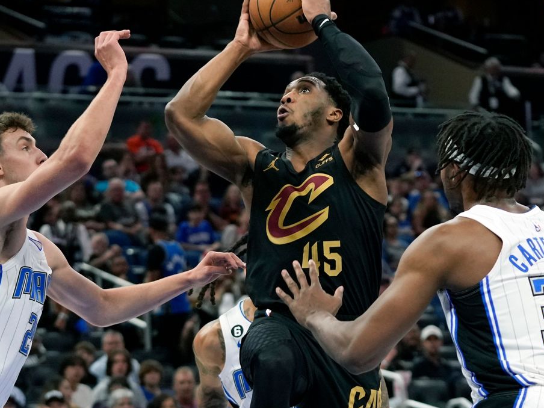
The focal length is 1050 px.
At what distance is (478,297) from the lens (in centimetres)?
370

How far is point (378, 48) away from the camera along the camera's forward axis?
2424 cm

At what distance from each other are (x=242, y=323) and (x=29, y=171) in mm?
1851

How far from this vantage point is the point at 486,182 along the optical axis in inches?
153

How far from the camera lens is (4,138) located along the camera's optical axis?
191 inches

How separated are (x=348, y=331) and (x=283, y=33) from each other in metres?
1.93

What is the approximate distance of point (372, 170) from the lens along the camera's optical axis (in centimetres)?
506

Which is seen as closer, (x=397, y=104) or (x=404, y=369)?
(x=404, y=369)

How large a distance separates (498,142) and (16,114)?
2299 millimetres

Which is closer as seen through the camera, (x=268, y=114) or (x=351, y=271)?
(x=351, y=271)

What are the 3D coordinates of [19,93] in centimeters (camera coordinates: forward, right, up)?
(1638, -394, 172)

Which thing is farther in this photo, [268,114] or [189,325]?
[268,114]

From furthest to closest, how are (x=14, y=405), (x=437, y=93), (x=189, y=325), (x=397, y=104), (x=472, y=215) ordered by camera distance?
(x=437, y=93), (x=397, y=104), (x=189, y=325), (x=14, y=405), (x=472, y=215)

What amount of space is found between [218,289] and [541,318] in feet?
27.1

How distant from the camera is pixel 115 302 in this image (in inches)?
215

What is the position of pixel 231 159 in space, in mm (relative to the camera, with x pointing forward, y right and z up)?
(5244, -200, 223)

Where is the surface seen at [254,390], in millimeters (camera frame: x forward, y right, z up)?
(4618, -78, -817)

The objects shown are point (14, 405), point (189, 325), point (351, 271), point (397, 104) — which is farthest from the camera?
point (397, 104)

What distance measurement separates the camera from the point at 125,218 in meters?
12.9

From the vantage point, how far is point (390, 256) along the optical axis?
13.5m

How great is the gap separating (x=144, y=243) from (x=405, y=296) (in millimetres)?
9424

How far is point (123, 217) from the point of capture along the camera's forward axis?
12894 mm

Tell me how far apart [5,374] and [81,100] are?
12135 mm
